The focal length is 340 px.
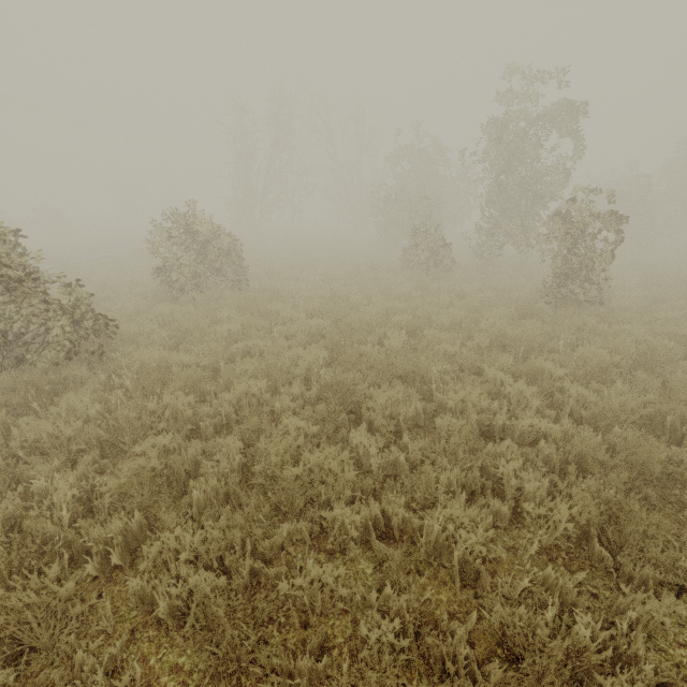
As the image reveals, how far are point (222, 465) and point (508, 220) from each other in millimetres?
15969

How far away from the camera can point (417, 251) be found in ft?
45.7

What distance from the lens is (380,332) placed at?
7469mm

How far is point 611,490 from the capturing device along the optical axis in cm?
340

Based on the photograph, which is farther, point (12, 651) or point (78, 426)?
point (78, 426)

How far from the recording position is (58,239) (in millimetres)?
28359

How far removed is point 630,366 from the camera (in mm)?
6262

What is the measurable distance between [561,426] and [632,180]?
25.4 meters

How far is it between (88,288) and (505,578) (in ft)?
43.7

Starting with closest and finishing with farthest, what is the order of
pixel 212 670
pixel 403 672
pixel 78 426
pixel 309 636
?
1. pixel 212 670
2. pixel 403 672
3. pixel 309 636
4. pixel 78 426

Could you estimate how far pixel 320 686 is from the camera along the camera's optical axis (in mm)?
2125

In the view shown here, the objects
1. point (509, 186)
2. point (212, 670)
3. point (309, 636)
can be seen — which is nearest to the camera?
point (212, 670)

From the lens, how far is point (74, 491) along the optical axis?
338 cm

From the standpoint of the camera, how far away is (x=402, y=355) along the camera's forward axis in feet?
22.5

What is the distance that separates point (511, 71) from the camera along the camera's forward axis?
1285 cm

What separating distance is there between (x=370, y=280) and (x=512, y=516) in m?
10.9

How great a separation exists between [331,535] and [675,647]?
271 centimetres

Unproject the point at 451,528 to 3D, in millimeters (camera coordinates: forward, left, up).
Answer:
(3006, -944, -1620)

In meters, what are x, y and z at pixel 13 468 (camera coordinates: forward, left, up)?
(3.89, 3.74, -1.42)

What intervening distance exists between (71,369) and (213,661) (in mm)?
5348

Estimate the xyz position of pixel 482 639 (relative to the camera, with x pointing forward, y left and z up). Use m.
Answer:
(2.58, -1.04, -2.22)

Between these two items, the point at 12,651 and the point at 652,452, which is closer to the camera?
the point at 12,651

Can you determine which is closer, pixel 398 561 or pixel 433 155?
pixel 398 561
